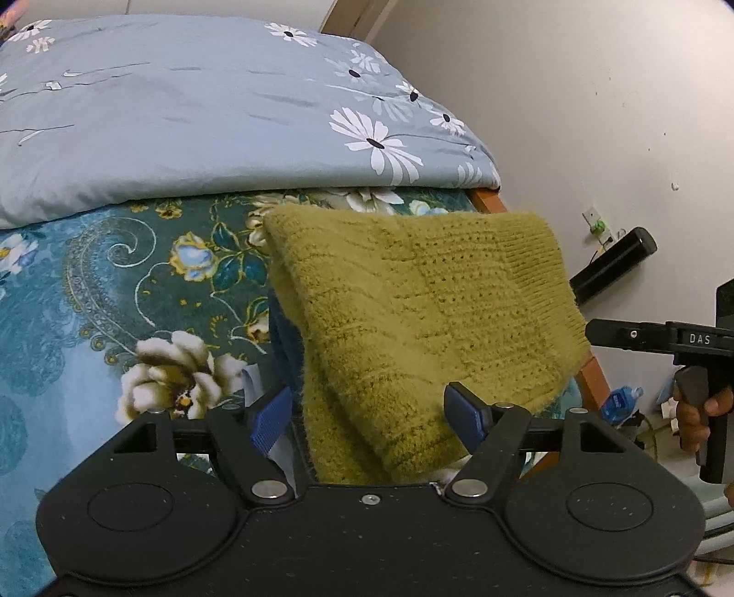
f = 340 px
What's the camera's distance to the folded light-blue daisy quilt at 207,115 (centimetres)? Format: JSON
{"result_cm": 52.4}
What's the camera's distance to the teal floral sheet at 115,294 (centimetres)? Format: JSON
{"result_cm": 35.3}
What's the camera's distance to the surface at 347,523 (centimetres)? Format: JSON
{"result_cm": 5.2}
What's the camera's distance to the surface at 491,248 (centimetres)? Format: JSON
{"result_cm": 20.2}
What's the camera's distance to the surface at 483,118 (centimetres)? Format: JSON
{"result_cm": 193.9}
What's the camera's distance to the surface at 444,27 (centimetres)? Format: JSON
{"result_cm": 196.7}
